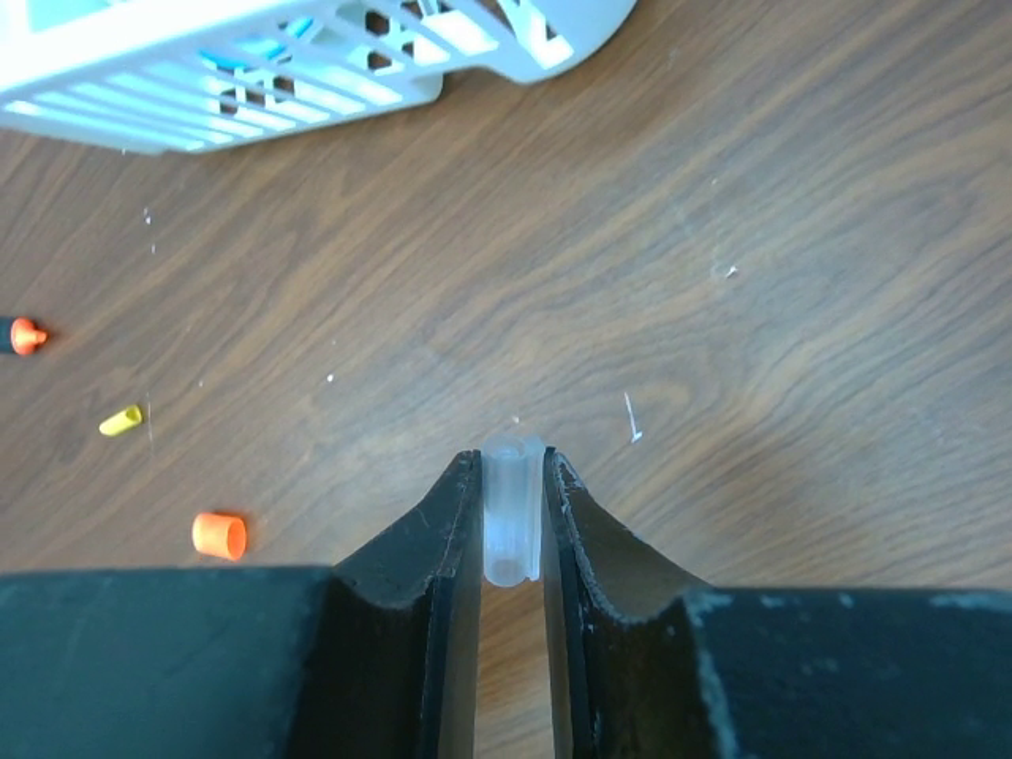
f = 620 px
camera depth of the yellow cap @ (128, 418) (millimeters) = 426
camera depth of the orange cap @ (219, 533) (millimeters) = 394
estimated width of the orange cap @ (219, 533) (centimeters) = 3.6
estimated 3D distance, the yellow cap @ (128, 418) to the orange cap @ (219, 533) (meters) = 0.111
